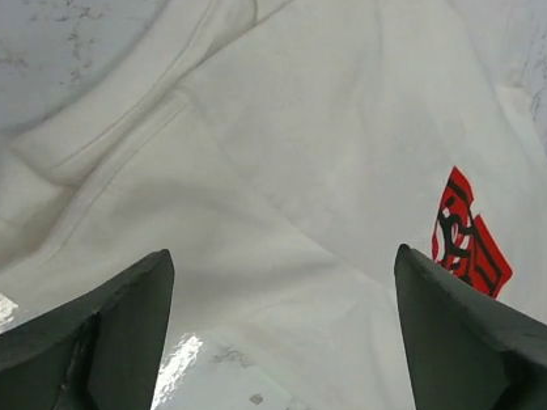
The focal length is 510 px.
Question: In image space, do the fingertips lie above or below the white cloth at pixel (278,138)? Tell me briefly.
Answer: The fingertips appear below the white cloth at pixel (278,138) in the picture.

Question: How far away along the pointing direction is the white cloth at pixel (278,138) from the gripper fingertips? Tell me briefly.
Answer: Around 13.6 cm forward.

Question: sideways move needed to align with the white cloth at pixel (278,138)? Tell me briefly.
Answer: 0.3 cm left.

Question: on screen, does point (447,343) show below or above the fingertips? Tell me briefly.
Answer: Point (447,343) appears below the fingertips in the frame.

